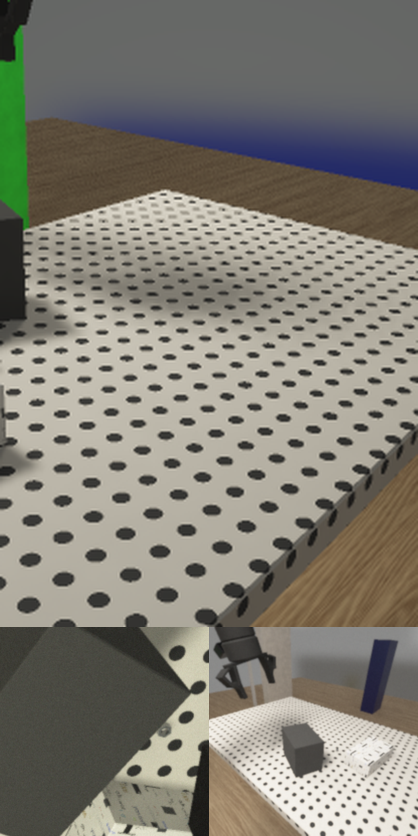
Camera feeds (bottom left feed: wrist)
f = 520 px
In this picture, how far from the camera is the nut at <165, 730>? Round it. 15 in.
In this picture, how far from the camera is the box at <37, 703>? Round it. 9 in.
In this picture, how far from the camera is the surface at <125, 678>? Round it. 9 in.
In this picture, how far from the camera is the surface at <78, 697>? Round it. 9 in.
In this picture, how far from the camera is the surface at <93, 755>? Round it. 10 in.
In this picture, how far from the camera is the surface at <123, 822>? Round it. 15 in.
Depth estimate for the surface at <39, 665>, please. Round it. 8 in.
